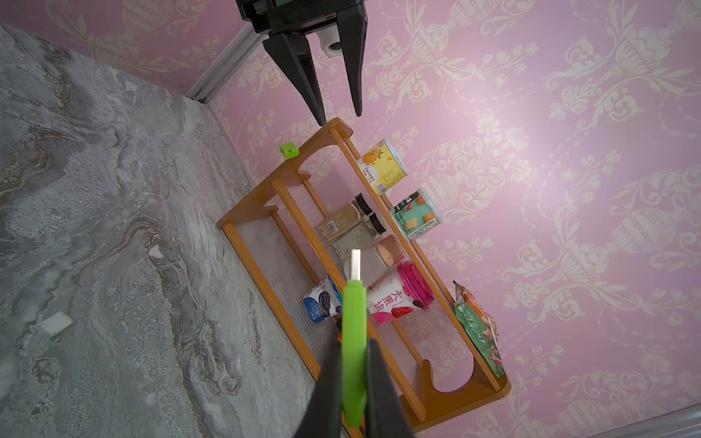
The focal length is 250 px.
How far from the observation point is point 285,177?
0.449 m

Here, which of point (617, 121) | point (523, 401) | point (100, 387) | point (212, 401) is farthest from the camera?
point (523, 401)

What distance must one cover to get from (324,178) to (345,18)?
0.482m

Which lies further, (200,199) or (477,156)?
(477,156)

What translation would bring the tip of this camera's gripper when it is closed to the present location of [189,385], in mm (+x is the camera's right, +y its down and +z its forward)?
(-201, 148, 209)

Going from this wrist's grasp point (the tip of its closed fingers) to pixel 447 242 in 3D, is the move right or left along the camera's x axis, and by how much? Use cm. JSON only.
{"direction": "right", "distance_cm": 23.0}

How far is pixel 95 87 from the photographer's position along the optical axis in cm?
42.1

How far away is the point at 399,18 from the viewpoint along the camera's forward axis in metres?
0.585

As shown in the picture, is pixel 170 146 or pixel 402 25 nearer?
pixel 170 146

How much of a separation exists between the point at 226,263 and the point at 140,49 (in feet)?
1.639

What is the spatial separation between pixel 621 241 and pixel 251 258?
738 mm

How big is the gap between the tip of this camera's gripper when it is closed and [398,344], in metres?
0.465

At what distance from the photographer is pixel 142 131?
0.454 m

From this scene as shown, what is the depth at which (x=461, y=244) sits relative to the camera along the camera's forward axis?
1.886 feet

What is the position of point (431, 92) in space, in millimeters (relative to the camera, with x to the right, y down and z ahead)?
(190, -266, 576)

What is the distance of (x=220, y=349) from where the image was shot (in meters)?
0.360

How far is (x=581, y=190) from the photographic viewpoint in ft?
1.663

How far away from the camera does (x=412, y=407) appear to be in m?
0.418

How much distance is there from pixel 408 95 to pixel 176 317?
0.604 m

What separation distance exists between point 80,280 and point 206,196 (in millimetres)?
252

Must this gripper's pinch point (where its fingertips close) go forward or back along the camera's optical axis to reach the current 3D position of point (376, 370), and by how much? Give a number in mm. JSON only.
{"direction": "back", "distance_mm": 19}

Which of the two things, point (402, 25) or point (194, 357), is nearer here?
point (194, 357)

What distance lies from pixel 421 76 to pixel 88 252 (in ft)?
2.159

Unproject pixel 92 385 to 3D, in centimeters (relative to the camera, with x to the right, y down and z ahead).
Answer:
(-25.1, 15.6, 23.9)

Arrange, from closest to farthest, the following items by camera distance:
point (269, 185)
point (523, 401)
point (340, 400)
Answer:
1. point (340, 400)
2. point (269, 185)
3. point (523, 401)

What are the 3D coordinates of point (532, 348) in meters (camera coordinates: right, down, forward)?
(0.405, 0.278, 0.546)

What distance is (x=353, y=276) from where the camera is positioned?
0.298ft
